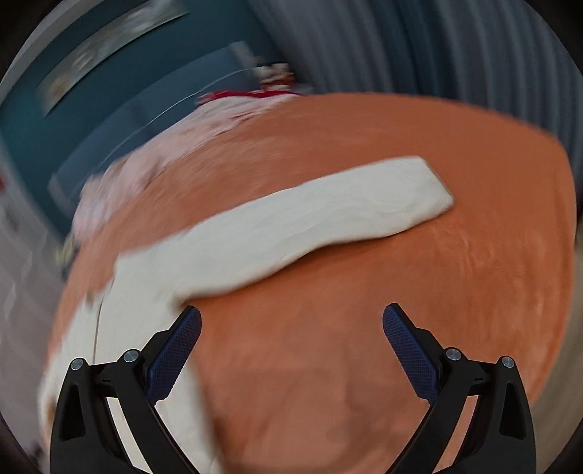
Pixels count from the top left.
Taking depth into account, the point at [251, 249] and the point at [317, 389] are 0.193 metres apart.
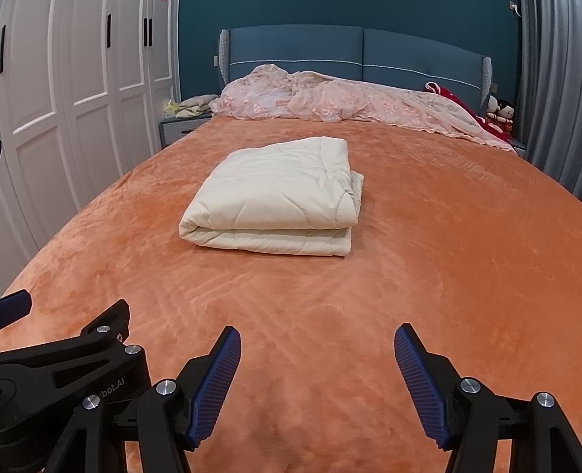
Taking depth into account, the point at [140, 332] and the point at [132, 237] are 0.238 metres apart.
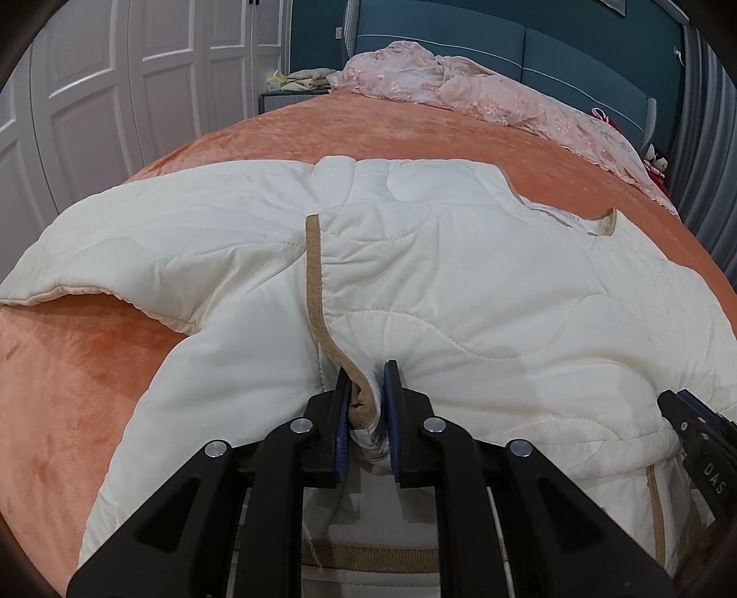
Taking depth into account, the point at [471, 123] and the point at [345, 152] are 0.599 metres apart.
